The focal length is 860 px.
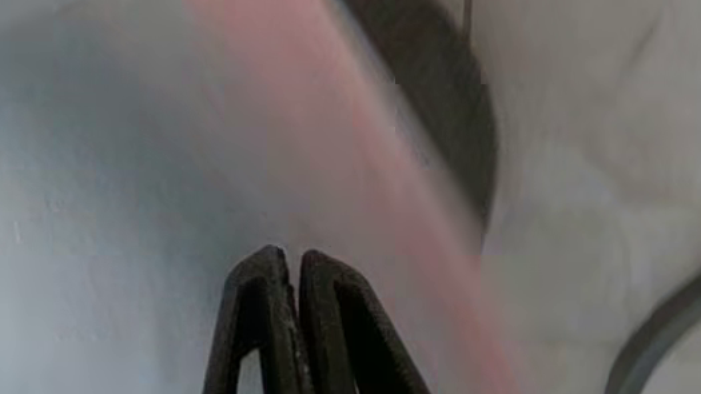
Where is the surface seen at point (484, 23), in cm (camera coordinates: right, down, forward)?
(5.5, -7.4, 39.5)

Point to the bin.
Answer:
(438, 110)

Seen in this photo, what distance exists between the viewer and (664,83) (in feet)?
1.284

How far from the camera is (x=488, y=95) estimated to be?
1.327 feet

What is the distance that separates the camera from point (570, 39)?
15.43 inches

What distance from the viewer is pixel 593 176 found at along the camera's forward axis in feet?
1.348

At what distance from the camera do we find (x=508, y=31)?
39.5 cm

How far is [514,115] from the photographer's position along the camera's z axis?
1.333ft

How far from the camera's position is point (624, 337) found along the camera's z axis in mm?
433

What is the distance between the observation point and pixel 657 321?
0.426 meters
